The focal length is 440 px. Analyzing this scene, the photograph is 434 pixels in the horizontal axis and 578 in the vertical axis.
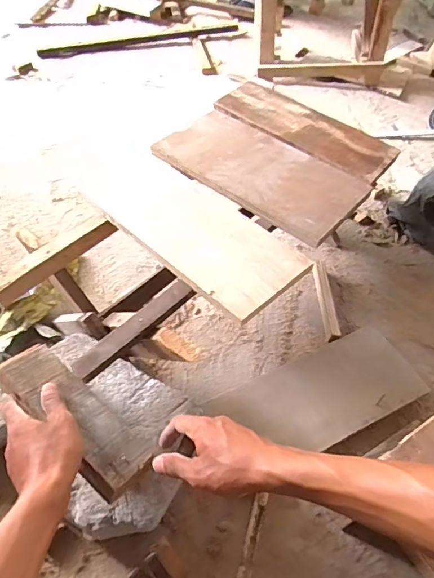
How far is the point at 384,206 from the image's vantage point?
1.010 metres

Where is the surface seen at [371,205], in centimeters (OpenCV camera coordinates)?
(35.4, -19.0, 101.6)

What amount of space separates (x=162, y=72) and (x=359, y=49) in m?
0.606

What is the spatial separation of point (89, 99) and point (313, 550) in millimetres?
1227

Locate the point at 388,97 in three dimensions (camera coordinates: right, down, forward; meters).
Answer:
(0.515, -0.575, 1.333)

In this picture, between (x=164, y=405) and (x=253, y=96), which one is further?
(x=253, y=96)

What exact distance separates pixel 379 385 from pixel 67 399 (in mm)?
476

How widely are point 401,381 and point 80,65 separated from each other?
4.339 ft

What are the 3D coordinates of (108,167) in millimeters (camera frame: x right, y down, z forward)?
(-246, -277, 1009)

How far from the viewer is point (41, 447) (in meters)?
0.421

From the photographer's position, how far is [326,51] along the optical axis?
5.250ft

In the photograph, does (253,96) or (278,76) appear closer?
(253,96)

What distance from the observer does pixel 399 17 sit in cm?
182.6

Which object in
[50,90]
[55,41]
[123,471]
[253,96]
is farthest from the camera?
[55,41]

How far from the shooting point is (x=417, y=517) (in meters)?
0.315

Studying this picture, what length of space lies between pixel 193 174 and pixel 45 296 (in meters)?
0.331

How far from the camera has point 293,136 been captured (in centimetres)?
81.4

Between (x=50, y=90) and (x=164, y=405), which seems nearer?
(x=164, y=405)

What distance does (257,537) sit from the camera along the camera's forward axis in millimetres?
587

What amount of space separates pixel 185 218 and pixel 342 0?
5.369 feet

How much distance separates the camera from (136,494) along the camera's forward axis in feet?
1.792

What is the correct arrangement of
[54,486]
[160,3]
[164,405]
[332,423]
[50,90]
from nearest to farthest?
[54,486] < [164,405] < [332,423] < [50,90] < [160,3]

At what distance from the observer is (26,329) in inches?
28.30
